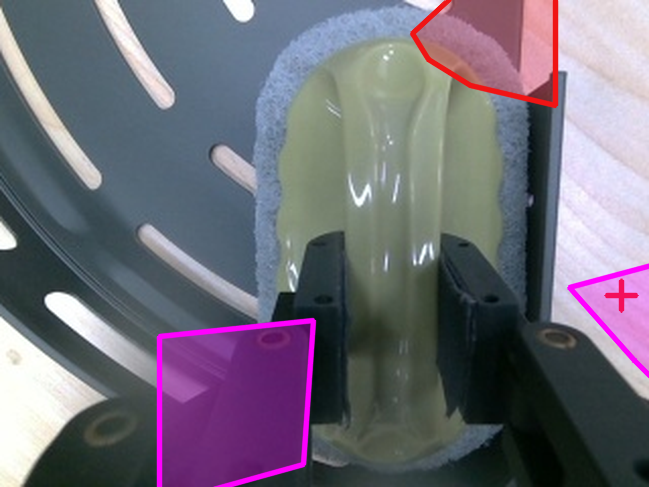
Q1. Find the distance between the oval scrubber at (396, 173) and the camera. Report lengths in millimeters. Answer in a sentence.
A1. It's 89 millimeters away.

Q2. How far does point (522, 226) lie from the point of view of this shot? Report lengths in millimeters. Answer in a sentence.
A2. Point (522, 226) sits about 115 millimeters away.

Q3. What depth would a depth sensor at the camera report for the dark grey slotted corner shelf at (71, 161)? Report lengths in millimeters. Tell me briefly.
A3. Close to 165 millimeters.

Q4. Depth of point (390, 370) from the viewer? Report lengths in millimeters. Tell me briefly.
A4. Close to 92 millimeters.

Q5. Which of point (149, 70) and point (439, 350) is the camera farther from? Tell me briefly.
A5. Farther: point (149, 70)

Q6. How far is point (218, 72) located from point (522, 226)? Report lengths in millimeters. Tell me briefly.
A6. Roughly 112 millimeters.

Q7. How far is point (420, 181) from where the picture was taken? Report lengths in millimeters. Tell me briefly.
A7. 89 millimeters from the camera.

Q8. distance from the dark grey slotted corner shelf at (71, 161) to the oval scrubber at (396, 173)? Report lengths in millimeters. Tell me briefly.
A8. 131 millimeters or so.

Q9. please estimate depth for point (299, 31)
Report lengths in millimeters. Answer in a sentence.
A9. It's roughly 148 millimeters from the lens.

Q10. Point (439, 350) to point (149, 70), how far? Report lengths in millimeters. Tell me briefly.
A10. 136 millimeters or so.

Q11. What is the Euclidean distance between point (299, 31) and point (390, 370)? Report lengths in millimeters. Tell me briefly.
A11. roughly 115 millimeters

